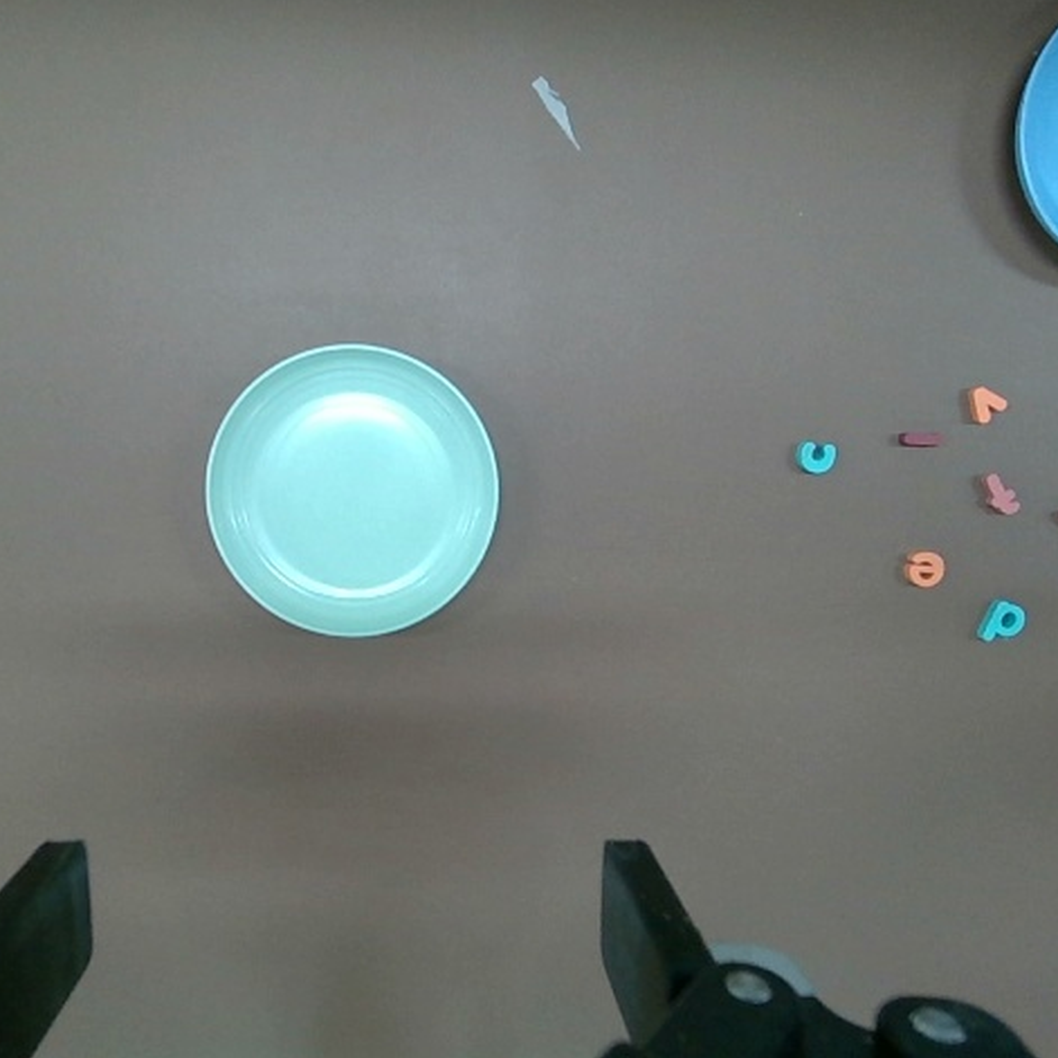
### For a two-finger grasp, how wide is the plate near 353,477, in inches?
7.7 in

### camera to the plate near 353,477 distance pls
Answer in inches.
24.0 in

